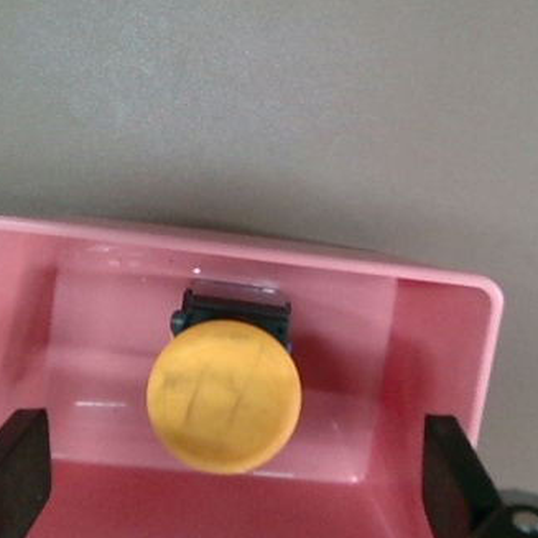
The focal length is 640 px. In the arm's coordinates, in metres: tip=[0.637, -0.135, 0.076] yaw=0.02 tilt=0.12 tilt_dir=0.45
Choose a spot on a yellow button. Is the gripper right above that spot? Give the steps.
Yellow button: pixel (226, 395)
Where the gripper would land: (241, 430)
Offset right in the picture ≈ -0.004 m
Offset up in the picture ≈ 0.011 m
Picture right, in the arm's axes = (cos(yaw), sin(yaw)) = (cos(0.02), sin(0.02)) = (1.000, 0.020)
Picture up, in the arm's axes = (-sin(yaw), cos(yaw)) = (-0.020, 1.000)
Move = offset right × picture right + offset up × picture up = -0.004 × (1.000, 0.020) + 0.011 × (-0.020, 1.000) = (-0.004, 0.011) m
Goal = tip + move = (0.637, -0.135) + (-0.004, 0.011) = (0.633, -0.124) m
Length of the move = √((-0.004)² + 0.011²) = 0.012 m
Lined up (within 0.02 m)? 0.012 < 0.02, so yes
